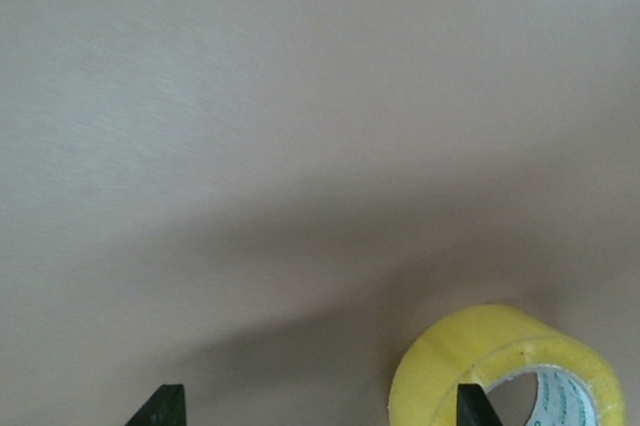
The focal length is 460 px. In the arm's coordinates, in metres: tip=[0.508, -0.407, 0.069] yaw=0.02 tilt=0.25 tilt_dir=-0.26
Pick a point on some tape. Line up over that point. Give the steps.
Tape: pixel (485, 345)
Where the gripper would land: (298, 327)
Gap right in the image: about 0.080 m
Gap up in the image: about -0.004 m
Image right, in the arm's axes = (cos(yaw), sin(yaw)) = (cos(0.02), sin(0.02)) = (1.000, 0.020)
Image up, in the arm's axes = (-sin(yaw), cos(yaw)) = (-0.020, 1.000)
Move = gap right * image right + gap up * image up = 0.080 * (1.000, 0.020) + (-0.004) * (-0.020, 1.000) = (0.080, -0.002) m
Goal = tip + move = (0.508, -0.407) + (0.080, -0.002) = (0.588, -0.409) m
Distance to move = sqrt(0.080^2 + (-0.002)^2) = 0.080 m
Lined up before the move (within 0.02 m)? 0.080 >= 0.02, so no
